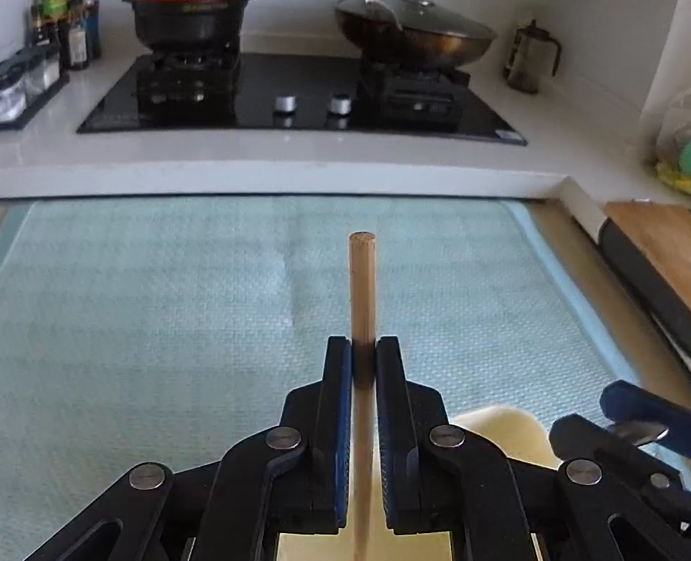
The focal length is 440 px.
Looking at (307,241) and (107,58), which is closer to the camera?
(307,241)

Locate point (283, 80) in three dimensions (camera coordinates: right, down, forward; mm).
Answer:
(-121, -378, 777)

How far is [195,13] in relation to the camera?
599 millimetres

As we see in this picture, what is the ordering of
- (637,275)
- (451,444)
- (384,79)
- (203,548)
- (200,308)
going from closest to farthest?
(203,548) → (451,444) → (200,308) → (637,275) → (384,79)

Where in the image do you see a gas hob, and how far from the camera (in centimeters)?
[291, 99], 63.9 centimeters

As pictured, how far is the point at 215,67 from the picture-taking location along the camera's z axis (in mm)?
689

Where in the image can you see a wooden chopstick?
(364,280)

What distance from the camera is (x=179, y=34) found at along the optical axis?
62.3cm

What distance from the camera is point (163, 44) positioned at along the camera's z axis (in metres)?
0.640

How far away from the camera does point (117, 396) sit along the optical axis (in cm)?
34.7

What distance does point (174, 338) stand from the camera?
1.330ft

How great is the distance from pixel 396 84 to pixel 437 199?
26.4 centimetres

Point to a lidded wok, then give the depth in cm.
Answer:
(413, 28), 61.5 cm

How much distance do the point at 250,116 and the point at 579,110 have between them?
742 millimetres

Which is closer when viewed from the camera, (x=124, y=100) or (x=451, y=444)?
(x=451, y=444)

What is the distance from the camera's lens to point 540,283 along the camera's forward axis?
531 millimetres

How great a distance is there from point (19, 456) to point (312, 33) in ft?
3.380

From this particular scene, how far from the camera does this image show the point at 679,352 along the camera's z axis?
43.2 cm

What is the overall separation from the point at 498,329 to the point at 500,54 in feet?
3.005

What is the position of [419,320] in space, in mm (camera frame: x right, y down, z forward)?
(78, 43, 465)
